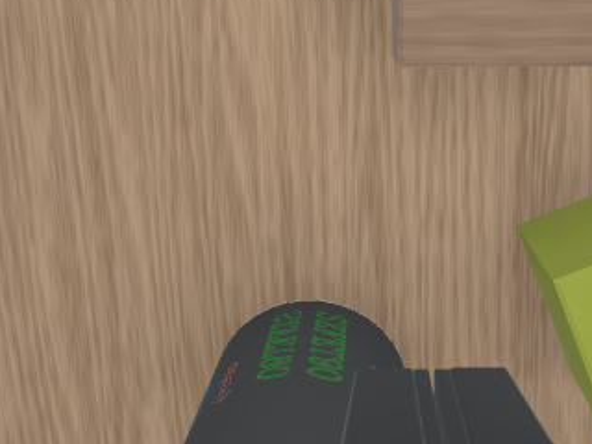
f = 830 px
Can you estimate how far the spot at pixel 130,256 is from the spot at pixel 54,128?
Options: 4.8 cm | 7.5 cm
4.8 cm
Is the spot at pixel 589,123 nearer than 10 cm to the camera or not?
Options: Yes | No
No
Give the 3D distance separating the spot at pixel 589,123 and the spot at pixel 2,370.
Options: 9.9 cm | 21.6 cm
21.6 cm
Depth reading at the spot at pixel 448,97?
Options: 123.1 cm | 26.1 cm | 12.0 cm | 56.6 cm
26.1 cm
